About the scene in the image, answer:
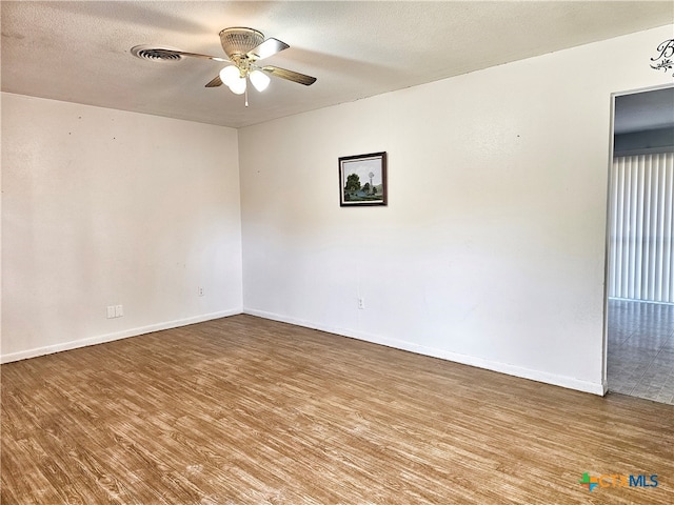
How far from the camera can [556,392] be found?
3086 mm

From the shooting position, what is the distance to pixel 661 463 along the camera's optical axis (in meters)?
2.19

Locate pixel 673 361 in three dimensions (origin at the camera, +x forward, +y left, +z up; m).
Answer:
(3.75, -3.03, -0.98)

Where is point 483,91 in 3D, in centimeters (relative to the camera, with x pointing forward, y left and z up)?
(348, -123, 135)

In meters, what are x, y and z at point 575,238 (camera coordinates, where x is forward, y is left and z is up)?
(3.11, -1.78, 0.11)

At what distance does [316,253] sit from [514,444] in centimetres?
305

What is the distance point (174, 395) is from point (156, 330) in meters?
2.06

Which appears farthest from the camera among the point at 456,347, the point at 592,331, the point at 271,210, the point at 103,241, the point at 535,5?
the point at 271,210

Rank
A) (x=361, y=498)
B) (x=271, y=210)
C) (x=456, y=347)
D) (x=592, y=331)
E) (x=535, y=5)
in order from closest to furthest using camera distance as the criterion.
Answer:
(x=361, y=498) < (x=535, y=5) < (x=592, y=331) < (x=456, y=347) < (x=271, y=210)

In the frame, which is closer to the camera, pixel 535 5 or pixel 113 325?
pixel 535 5

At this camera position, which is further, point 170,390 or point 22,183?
point 22,183

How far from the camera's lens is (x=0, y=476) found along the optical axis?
216cm

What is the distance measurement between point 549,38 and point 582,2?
49 centimetres

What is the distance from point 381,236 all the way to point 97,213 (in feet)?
10.1

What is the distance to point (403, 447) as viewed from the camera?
2387 mm

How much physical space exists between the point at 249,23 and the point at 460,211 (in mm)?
2258

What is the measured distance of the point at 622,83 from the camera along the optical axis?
9.33 feet

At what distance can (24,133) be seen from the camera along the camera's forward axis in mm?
4008

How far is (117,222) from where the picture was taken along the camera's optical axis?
183 inches

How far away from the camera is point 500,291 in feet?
11.5

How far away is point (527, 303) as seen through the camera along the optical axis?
3.37 meters

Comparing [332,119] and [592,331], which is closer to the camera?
[592,331]

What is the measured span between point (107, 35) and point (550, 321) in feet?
12.2
